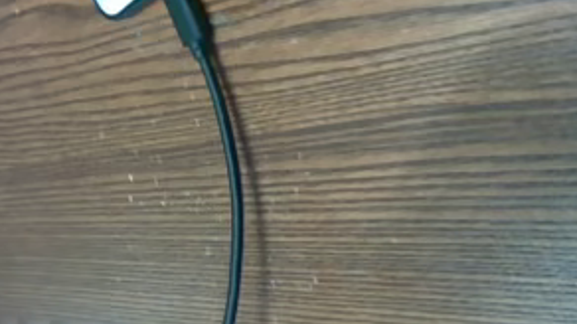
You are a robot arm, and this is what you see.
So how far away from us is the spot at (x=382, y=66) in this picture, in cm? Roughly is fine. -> around 20 cm
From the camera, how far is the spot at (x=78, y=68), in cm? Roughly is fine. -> around 29 cm
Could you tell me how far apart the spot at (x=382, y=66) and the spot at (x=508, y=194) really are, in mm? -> around 57 mm
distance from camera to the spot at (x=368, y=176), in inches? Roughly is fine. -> around 9 in
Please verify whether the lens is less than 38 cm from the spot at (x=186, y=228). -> yes
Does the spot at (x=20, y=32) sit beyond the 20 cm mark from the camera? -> yes
